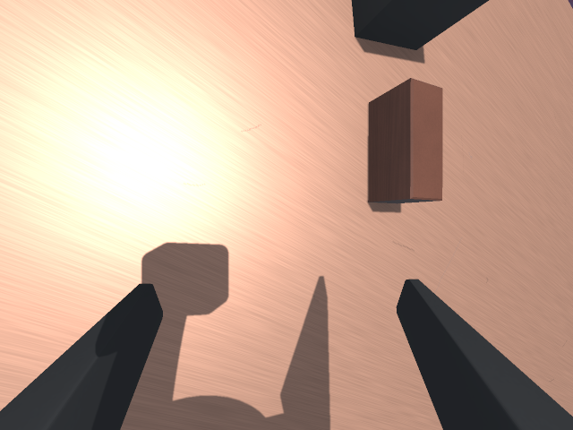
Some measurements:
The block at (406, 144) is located 10.9 centimeters from the end effector's fingertips.
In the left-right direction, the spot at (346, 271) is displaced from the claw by 4.1 centimeters to the right.
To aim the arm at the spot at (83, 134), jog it 8.3 centimeters to the left and 4.4 centimeters up.
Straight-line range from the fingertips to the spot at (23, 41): 14.1 centimeters.
